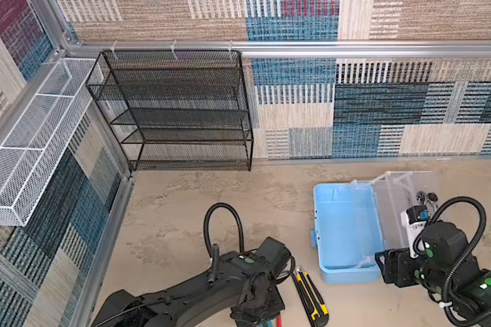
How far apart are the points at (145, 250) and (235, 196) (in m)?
0.280
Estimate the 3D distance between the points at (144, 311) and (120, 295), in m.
0.035
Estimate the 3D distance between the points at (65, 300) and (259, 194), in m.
0.540
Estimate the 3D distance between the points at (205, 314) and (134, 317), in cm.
10.0
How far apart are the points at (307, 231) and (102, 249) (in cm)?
56.4
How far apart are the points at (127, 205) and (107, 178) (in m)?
0.109
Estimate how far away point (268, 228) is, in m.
1.076
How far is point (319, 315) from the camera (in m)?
0.904
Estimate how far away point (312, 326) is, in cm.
90.2
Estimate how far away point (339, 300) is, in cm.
95.4
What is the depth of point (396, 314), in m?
0.930
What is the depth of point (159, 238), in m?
1.069
